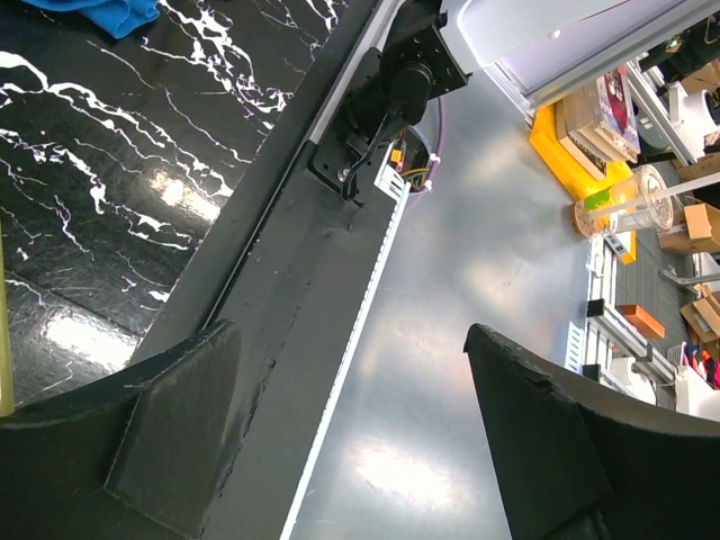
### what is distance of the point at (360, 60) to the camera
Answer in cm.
~49.9 cm

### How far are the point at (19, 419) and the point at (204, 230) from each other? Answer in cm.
~30.7 cm

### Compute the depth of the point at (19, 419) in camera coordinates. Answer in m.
~0.063 m

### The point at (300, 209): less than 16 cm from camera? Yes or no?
no

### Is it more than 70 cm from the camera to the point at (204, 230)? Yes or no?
no

